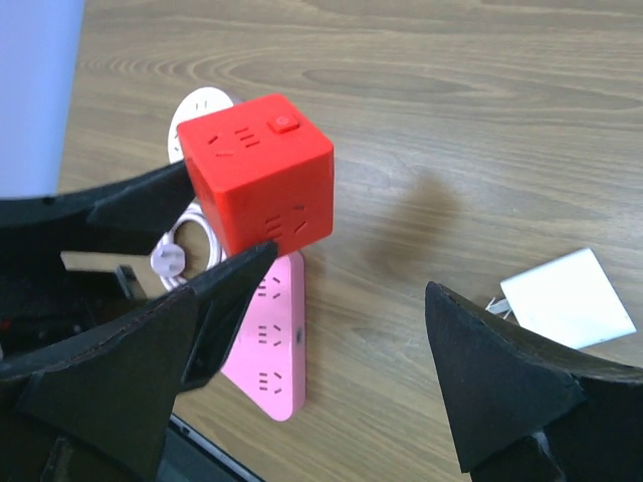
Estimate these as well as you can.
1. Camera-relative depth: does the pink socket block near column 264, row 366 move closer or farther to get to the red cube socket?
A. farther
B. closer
B
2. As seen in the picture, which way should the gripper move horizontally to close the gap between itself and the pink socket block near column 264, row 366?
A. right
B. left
B
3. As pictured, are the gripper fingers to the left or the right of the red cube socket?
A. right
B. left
A
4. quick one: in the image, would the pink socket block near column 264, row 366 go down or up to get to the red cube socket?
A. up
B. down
A
